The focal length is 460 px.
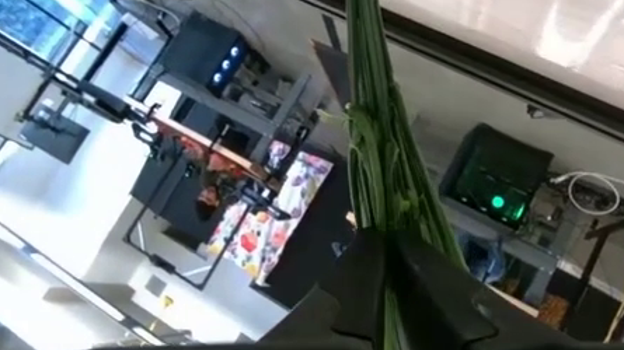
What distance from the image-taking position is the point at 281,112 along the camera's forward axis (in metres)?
3.098

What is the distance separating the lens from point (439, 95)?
2449 millimetres

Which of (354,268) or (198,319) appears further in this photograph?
(198,319)

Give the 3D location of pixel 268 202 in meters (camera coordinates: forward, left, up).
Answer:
(3.863, 0.357, -0.230)

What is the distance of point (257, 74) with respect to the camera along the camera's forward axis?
3.457 meters

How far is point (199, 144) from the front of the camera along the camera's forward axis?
3.220 meters

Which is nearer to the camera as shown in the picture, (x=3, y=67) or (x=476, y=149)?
(x=476, y=149)

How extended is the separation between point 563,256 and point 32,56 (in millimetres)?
4044

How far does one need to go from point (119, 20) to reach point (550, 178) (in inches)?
137.92

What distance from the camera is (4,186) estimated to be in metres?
4.151

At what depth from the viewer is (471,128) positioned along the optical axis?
2.592 m

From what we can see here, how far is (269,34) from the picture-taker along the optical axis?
9.747 ft

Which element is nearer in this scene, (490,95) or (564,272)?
(490,95)

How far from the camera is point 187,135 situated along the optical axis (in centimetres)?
322.7

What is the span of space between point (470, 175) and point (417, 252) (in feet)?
8.291

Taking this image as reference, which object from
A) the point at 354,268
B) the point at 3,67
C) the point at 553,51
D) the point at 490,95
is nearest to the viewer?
the point at 354,268

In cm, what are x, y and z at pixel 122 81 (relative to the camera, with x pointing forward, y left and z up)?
(386.9, 155.8, 77.2)

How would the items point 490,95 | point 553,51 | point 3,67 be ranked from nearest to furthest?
point 553,51, point 490,95, point 3,67

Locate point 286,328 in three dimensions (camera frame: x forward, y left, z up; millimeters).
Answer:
(63, 3, -21)

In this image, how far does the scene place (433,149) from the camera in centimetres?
310.6

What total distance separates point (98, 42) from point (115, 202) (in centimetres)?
134.8

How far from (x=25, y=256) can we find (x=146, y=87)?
1899 mm

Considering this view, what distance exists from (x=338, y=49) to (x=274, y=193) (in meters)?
1.675
